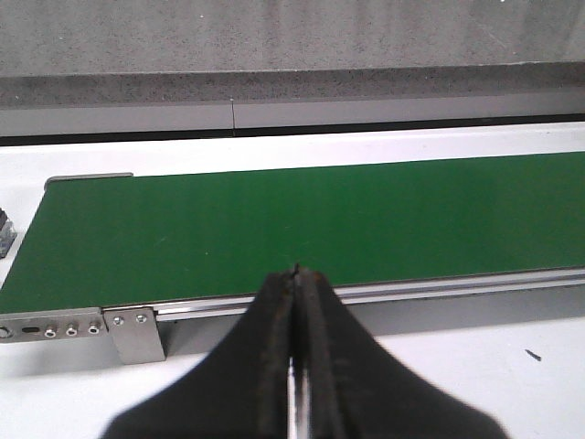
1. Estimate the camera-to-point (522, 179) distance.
43.7 cm
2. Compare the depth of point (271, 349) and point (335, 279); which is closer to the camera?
point (271, 349)
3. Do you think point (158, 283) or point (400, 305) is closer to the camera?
point (158, 283)
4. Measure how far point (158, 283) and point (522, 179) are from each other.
34.8 cm
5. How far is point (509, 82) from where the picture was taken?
59.9 cm
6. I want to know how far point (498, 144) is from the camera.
60.7 cm
